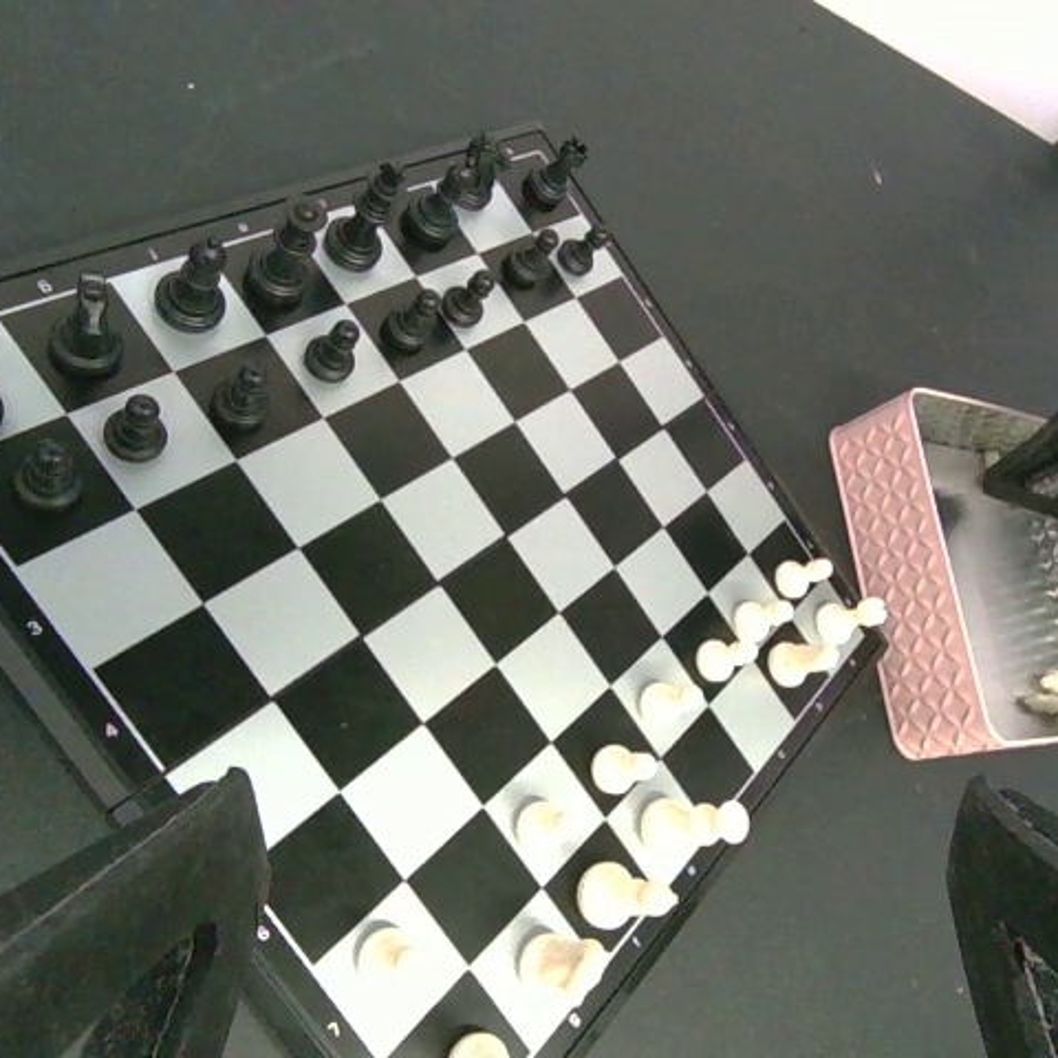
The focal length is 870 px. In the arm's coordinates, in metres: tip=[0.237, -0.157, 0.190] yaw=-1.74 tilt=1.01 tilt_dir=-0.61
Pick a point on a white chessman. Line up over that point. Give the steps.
White chessman: at (613, 898)
Going straight down, the gripper lands at: (250, 880)
Error right in the picture ~ 0.106 m
Error up in the picture ~ -0.001 m
Picture right, in the arm's axes = (cos(yaw), sin(yaw)) = (cos(-1.74), sin(-1.74)) = (-0.168, -0.986)
Picture up, in the arm's axes = (-sin(yaw), cos(yaw)) = (0.986, -0.168)
Move = error right * picture right + error up * picture up = 0.106 * (-0.168, -0.986) + (-0.001) * (0.986, -0.168) = (-0.019, -0.104) m
Target = tip + move = (0.237, -0.157) + (-0.019, -0.104) = (0.218, -0.261) m
Distance to move = sqrt((-0.019)**2 + (-0.104)**2) = 0.106 m
Lined up already (within 0.02 m)? 0.106 >= 0.02, so no
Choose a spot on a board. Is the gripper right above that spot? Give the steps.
Board: at (397, 600)
Going straight down, the gripper lands at: (250, 880)
Error right in the picture ~ 0.031 m
Error up in the picture ~ 0.082 m
Picture right, in the arm's axes = (cos(yaw), sin(yaw)) = (cos(-1.74), sin(-1.74)) = (-0.168, -0.986)
Picture up, in the arm's axes = (-sin(yaw), cos(yaw)) = (0.986, -0.168)
Move = error right * picture right + error up * picture up = 0.031 * (-0.168, -0.986) + 0.082 * (0.986, -0.168) = (0.076, -0.044) m
Target = tip + move = (0.237, -0.157) + (0.076, -0.044) = (0.313, -0.201) m
Distance to move = sqrt(0.076**2 + (-0.044)**2) = 0.088 m
Lined up (within 0.02 m)? 0.088 >= 0.02, so no
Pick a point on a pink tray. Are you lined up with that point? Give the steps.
Pink tray: at (1001, 594)
Going straight down, the gripper lands at: (250, 880)
Error right in the picture ~ 0.381 m
Error up in the picture ~ 0.164 m
Picture right, in the arm's axes = (cos(yaw), sin(yaw)) = (cos(-1.74), sin(-1.74)) = (-0.168, -0.986)
Picture up, in the arm's axes = (-sin(yaw), cos(yaw)) = (0.986, -0.168)
Move = error right * picture right + error up * picture up = 0.381 * (-0.168, -0.986) + 0.164 * (0.986, -0.168) = (0.098, -0.403) m
Target = tip + move = (0.237, -0.157) + (0.098, -0.403) = (0.335, -0.560) m
Distance to move = sqrt(0.098**2 + (-0.403)**2) = 0.415 m
Lined up (within 0.02 m)? 0.415 >= 0.02, so no
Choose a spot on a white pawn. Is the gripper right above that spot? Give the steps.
White pawn: at (618, 770)
Going straight down, the gripper lands at: (250, 880)
Error right in the picture ~ 0.109 m
Error up in the picture ~ 0.038 m
Picture right, in the arm's axes = (cos(yaw), sin(yaw)) = (cos(-1.74), sin(-1.74)) = (-0.168, -0.986)
Picture up, in the arm's axes = (-sin(yaw), cos(yaw)) = (0.986, -0.168)
Move = error right * picture right + error up * picture up = 0.109 * (-0.168, -0.986) + 0.038 * (0.986, -0.168) = (0.019, -0.114) m
Target = tip + move = (0.237, -0.157) + (0.019, -0.114) = (0.256, -0.271) m
Distance to move = sqrt(0.019**2 + (-0.114)**2) = 0.116 m
Lined up (within 0.02 m)? 0.116 >= 0.02, so no
